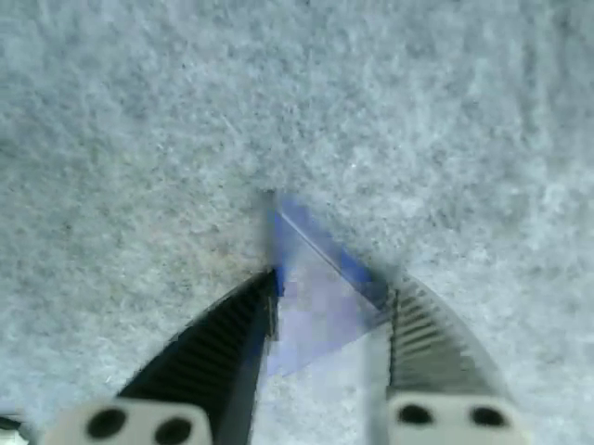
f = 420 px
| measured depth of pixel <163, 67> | 9.3 centimeters |
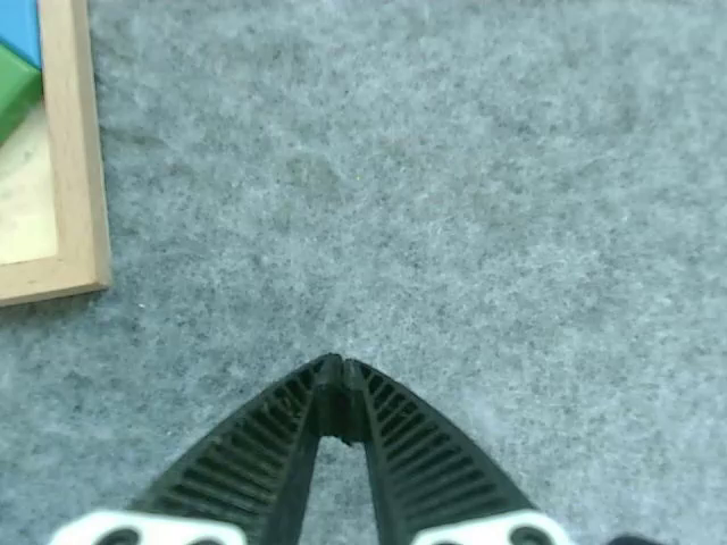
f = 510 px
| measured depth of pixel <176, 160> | 14.3 centimeters |
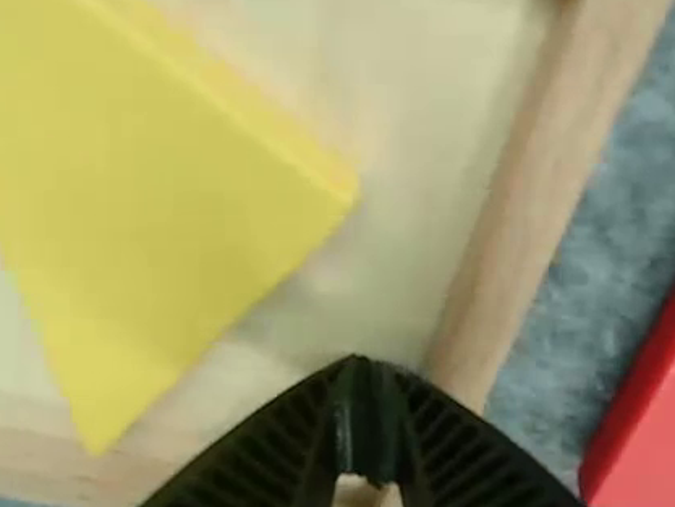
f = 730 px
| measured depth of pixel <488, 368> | 11.3 centimeters |
